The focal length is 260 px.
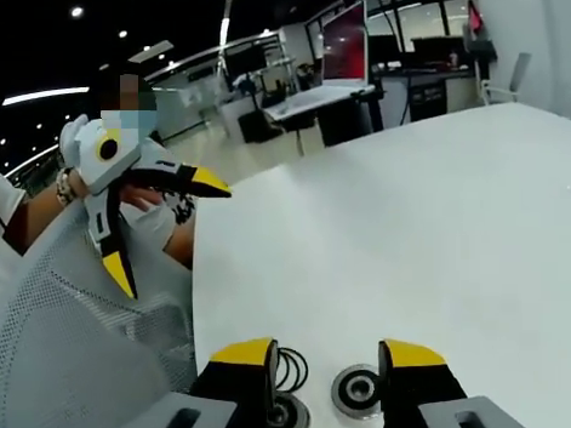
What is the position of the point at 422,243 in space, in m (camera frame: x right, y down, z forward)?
(0.154, 0.034, 0.259)

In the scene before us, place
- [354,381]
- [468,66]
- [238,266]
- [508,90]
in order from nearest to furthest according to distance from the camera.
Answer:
1. [354,381]
2. [238,266]
3. [508,90]
4. [468,66]

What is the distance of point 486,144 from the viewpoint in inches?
16.00

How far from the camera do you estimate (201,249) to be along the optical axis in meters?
0.381

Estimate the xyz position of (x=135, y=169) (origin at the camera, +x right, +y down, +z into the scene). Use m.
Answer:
(-0.167, -0.048, 0.244)

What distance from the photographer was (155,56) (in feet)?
11.667

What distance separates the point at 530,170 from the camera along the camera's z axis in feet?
0.959

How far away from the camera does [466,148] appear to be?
415 mm

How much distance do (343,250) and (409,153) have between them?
292 millimetres

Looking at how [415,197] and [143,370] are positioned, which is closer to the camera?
[143,370]

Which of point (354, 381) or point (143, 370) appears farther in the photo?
point (143, 370)

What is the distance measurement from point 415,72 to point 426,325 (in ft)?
6.766

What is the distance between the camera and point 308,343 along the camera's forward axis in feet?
0.676

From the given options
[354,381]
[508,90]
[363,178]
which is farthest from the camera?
[508,90]

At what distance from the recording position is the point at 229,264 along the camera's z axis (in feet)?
1.081

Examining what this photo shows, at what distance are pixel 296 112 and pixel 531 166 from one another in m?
0.515

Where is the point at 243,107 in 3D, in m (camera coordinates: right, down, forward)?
(-0.628, -1.463, 3.315)

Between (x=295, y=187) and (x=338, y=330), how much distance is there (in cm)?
29.6

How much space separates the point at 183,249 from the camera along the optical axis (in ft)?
1.933

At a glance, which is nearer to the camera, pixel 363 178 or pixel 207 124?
pixel 363 178

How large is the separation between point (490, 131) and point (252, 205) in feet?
1.911

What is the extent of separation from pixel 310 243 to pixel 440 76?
1982mm

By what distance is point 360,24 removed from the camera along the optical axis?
1.520 ft
